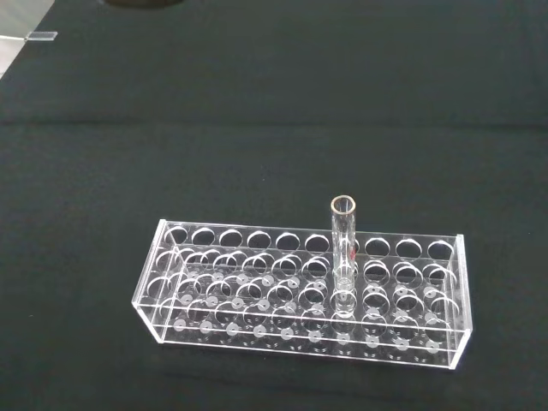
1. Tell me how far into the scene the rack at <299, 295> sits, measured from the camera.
It's about 44.5 cm away.
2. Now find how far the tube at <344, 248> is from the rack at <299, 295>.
Somewhere around 9.0 cm.
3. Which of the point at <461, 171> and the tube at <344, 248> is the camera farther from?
The point at <461, 171> sits farther back.
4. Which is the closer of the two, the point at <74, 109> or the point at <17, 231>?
That would be the point at <17, 231>.
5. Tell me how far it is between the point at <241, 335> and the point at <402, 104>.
Around 33.4 cm, point to point.
